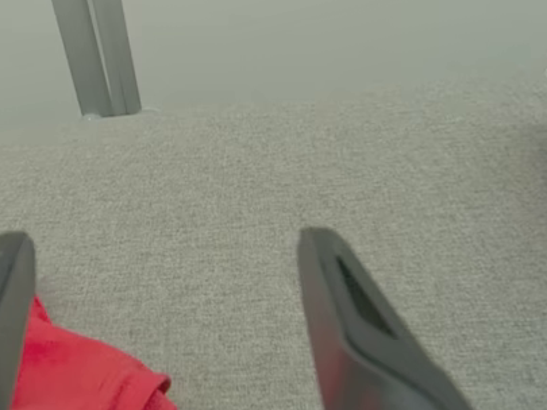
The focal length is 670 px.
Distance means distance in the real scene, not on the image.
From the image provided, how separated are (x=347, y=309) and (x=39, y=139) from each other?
375 millimetres

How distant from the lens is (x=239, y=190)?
34.3 centimetres

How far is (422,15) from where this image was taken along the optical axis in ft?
2.41

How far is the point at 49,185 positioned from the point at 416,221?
0.642 ft

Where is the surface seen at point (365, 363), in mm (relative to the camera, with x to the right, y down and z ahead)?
(11, 19, 85)

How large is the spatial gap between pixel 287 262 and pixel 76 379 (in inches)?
4.67

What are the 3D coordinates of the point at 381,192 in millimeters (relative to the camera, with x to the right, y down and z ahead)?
(50, -6, 337)

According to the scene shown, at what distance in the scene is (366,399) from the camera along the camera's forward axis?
8.5 cm

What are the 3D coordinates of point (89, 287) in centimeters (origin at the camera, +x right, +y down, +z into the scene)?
(-8.0, 3.7, 28.2)

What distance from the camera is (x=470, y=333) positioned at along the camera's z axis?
0.26 m

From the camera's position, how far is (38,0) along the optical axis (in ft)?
2.28

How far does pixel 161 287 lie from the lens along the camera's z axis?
28.1 cm

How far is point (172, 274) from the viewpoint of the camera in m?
0.29

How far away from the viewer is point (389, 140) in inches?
15.10

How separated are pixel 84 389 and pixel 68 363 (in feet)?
0.06

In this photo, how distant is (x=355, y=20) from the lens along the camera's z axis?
2.398 feet
